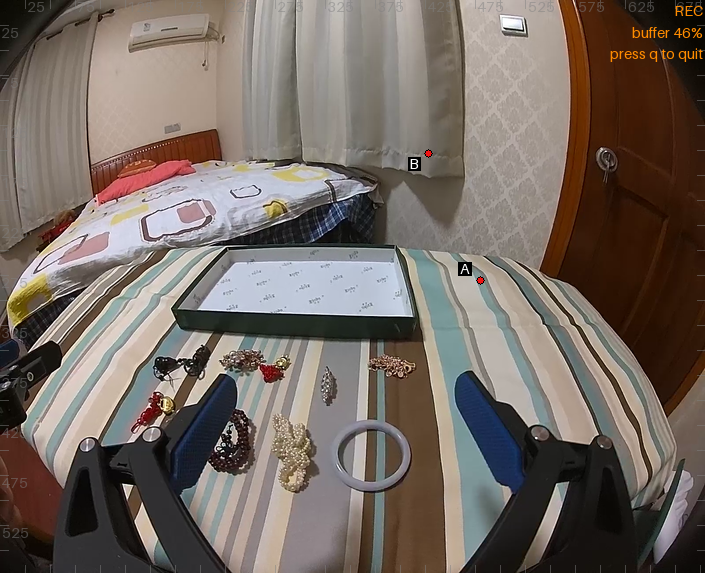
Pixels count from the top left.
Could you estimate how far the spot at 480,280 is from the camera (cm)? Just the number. 43.9
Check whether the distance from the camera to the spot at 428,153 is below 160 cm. yes
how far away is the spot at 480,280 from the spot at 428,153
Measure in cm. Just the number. 52.5
